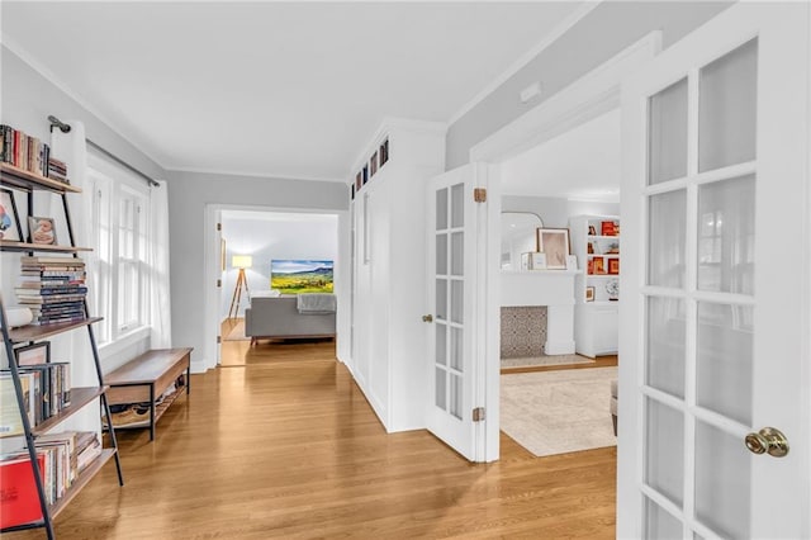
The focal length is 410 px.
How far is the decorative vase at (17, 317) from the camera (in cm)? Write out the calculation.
Edge pixels: (6, 317), (33, 317)
Physical size ≈ 13.2 cm
Apparent size = 33 - 6 = 27 px
Depth = focal length * physical size / apparent size = 410 * 13.2 / 27 = 200.4 cm
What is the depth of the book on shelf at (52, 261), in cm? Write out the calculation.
Edge pixels: (20, 261), (84, 261)
Physical size ≈ 33.6 cm
Apparent size = 84 - 20 = 64 px
Depth = focal length * physical size / apparent size = 410 * 33.6 / 64 = 215.2 cm
